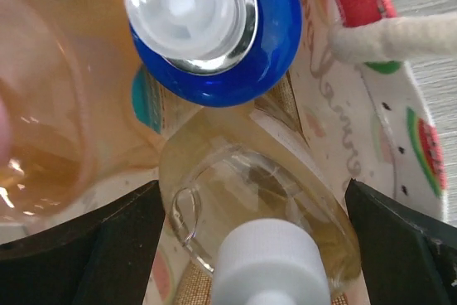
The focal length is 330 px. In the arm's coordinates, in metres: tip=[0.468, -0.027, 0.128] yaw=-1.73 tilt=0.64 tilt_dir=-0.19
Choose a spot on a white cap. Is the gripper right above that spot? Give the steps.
White cap: pixel (271, 297)
Spot straight below the gripper: (255, 186)
Gap right in the picture ≈ 0.003 m
Gap up in the picture ≈ 0.002 m
Picture right, in the arm's axes = (cos(yaw), sin(yaw)) = (cos(-1.73), sin(-1.73)) = (-0.159, -0.987)
Picture up, in the arm's axes = (-sin(yaw), cos(yaw)) = (0.987, -0.159)
Move = gap right × picture right + gap up × picture up = 0.003 × (-0.159, -0.987) + 0.002 × (0.987, -0.159) = (0.001, -0.003) m
Goal = tip + move = (0.468, -0.027) + (0.001, -0.003) = (0.469, -0.030) m
Length of the move = √(0.001² + (-0.003)²) = 0.003 m
Lined up (within 0.02 m)? 0.003 < 0.02, so yes
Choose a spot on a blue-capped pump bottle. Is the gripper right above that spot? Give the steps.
Blue-capped pump bottle: pixel (214, 12)
Spot straight below the gripper: (255, 186)
Gap right in the picture ≈ -0.009 m
Gap up in the picture ≈ 0.062 m
Picture right, in the arm's axes = (cos(yaw), sin(yaw)) = (cos(-1.73), sin(-1.73)) = (-0.159, -0.987)
Picture up, in the arm's axes = (-sin(yaw), cos(yaw)) = (0.987, -0.159)
Move = gap right × picture right + gap up × picture up = -0.009 × (-0.159, -0.987) + 0.062 × (0.987, -0.159) = (0.063, -0.001) m
Goal = tip + move = (0.468, -0.027) + (0.063, -0.001) = (0.531, -0.028) m
Length of the move = √(0.063² + (-0.001)²) = 0.063 m
Lined up (within 0.02 m)? 0.063 ≥ 0.02, so no
